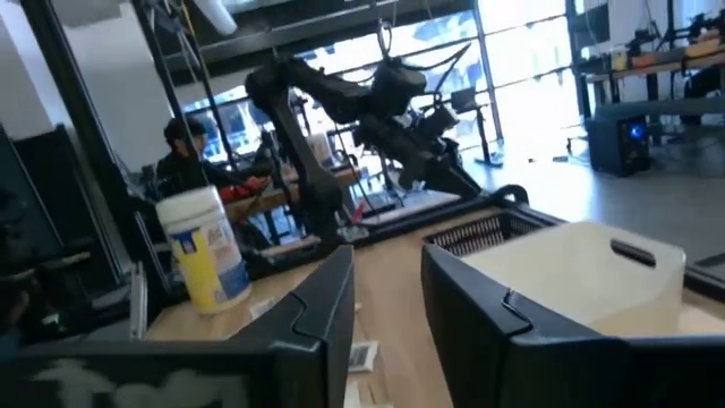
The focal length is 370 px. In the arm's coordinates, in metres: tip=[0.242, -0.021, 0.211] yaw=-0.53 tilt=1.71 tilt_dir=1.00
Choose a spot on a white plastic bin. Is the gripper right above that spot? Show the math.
White plastic bin: at (570, 265)
Where the gripper would land: below the image
Error right in the image ≈ 0.196 m
Error up in the image ≈ 0.315 m
Image right, in the arm's axes = (cos(yaw), sin(yaw)) = (cos(-0.53), sin(-0.53)) = (0.863, -0.506)
Image up, in the arm's axes = (-sin(yaw), cos(yaw)) = (0.506, 0.863)
Move = error right · image right + error up · image up = 0.196 · (0.863, -0.506) + 0.315 · (0.506, 0.863) = (0.329, 0.173) m
New position = tip + move = (0.242, -0.021) + (0.329, 0.173) = (0.571, 0.152) m
Length of the move = √(0.329² + 0.173²) = 0.372 m
Lined up (within 0.02 m)? 0.372 ≥ 0.02, so no
